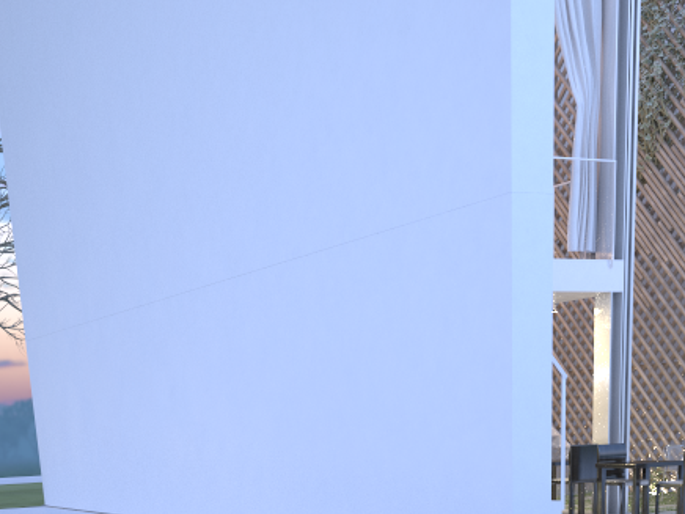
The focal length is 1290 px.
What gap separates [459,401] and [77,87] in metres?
5.40

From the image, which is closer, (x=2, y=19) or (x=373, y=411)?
(x=373, y=411)

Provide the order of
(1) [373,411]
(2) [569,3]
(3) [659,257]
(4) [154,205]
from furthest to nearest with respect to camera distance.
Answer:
(3) [659,257]
(4) [154,205]
(2) [569,3]
(1) [373,411]

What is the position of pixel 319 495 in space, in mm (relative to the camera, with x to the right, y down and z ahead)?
(-124, 1131, 7006)

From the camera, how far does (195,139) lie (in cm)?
845

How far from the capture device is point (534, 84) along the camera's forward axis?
5.61 metres

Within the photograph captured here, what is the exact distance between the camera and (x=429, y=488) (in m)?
5.99

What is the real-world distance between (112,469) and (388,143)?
185 inches

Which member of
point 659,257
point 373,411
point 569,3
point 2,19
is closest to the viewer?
point 373,411

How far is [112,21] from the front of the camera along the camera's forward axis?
967 cm

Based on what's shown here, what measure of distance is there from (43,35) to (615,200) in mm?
4890

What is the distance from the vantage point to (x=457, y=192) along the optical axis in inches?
231

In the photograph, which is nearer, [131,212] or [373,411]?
[373,411]

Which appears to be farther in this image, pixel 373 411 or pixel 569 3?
pixel 569 3

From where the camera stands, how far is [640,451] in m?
10.2

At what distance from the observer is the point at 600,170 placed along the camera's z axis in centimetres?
821

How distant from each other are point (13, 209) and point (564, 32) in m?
5.75

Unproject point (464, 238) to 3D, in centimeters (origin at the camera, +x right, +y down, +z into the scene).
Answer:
(49, -7, 581)

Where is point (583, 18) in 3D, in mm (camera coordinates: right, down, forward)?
(1307, -1167, 8294)

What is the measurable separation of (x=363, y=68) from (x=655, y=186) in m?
4.27

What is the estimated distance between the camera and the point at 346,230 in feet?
22.2

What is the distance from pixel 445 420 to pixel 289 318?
1.64 metres

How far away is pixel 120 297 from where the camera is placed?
9.83 meters
